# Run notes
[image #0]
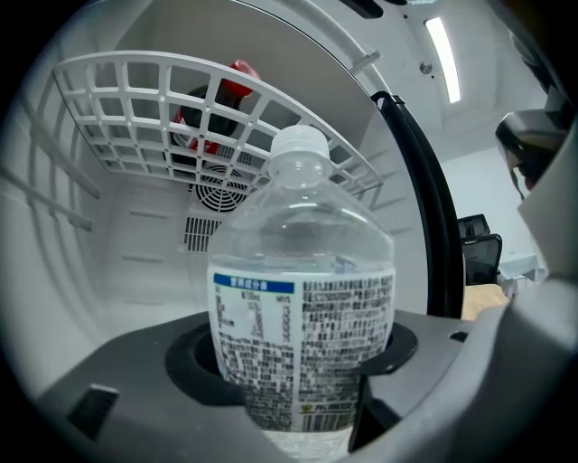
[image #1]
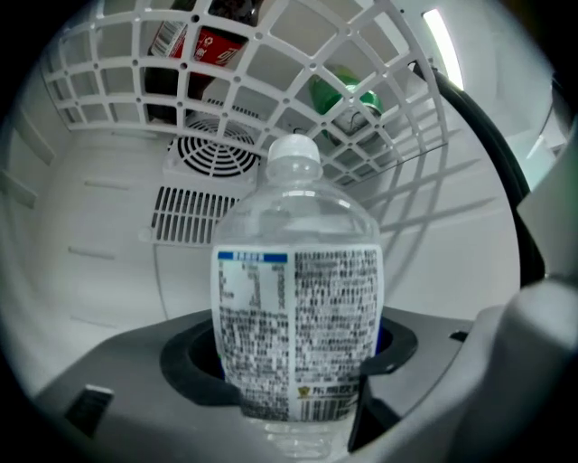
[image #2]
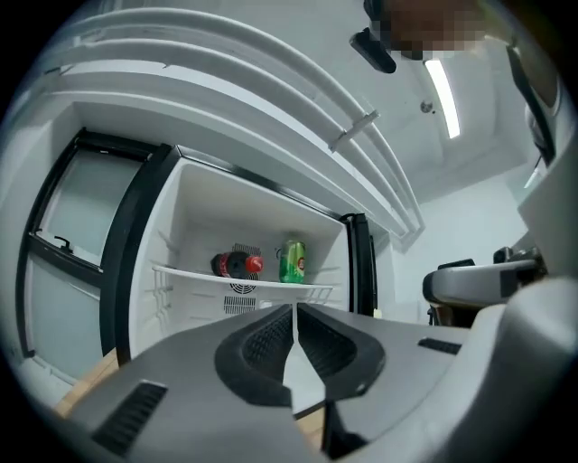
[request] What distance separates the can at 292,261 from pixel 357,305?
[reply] 179 millimeters
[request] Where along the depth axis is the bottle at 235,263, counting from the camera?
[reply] 235 millimeters
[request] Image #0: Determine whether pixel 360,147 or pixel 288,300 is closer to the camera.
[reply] pixel 288,300
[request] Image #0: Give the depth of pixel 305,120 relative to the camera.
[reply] 98 millimeters
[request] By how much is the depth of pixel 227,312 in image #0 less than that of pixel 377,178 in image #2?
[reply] 1057 millimeters
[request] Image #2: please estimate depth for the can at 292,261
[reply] 325 millimeters
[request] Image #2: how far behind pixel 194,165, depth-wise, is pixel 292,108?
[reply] 492 millimeters
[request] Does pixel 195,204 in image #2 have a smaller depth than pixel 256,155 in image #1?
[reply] no
